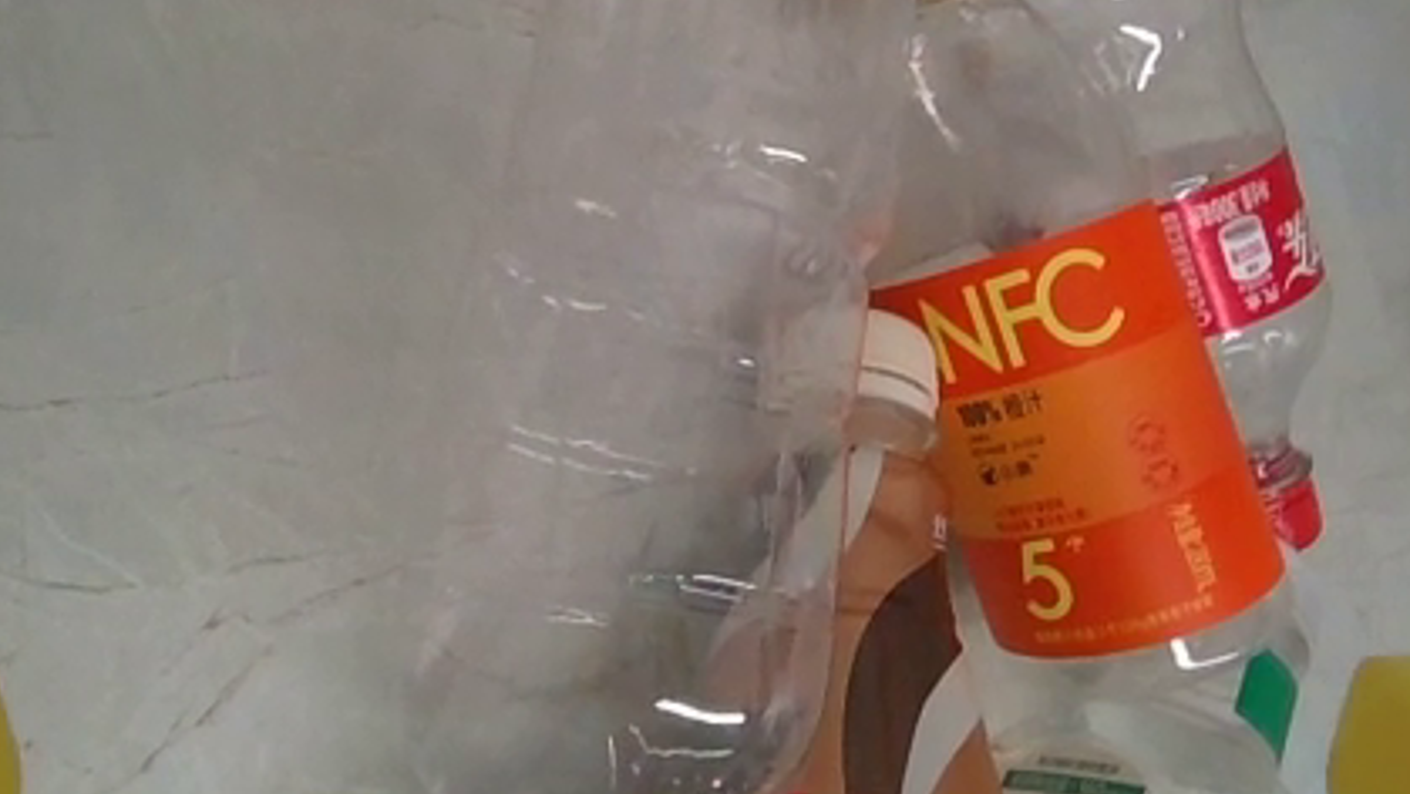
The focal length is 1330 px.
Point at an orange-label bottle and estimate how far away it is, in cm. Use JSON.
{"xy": [1108, 519], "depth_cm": 23.5}
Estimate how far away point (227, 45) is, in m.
0.191
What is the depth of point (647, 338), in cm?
21.1
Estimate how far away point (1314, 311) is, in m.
0.288
